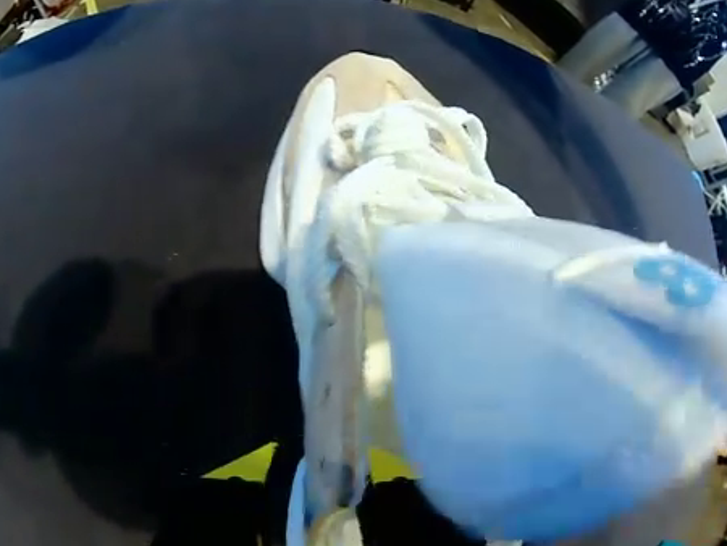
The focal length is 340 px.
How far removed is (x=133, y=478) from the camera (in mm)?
128

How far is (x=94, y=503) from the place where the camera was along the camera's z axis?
11.6cm

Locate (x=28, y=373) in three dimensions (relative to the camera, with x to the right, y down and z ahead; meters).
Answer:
(-0.194, 0.052, 0.120)

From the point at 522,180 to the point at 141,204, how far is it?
0.843 feet

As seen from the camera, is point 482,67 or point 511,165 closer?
point 511,165

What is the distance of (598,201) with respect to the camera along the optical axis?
26.3 cm

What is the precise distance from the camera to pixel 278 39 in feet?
0.675

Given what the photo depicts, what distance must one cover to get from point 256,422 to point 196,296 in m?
0.072

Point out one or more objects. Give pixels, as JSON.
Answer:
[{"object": "tongue", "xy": [566, 386]}]

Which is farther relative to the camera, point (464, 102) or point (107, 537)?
point (464, 102)

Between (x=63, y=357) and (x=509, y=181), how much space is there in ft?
1.018

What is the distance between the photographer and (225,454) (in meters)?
0.146

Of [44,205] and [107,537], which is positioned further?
[44,205]

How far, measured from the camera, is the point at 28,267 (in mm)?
132

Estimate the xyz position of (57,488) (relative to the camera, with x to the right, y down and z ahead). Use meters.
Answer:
(-0.180, 0.124, 0.109)

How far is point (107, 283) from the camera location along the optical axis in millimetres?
147

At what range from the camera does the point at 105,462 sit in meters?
0.125

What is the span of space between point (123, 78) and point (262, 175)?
141 mm
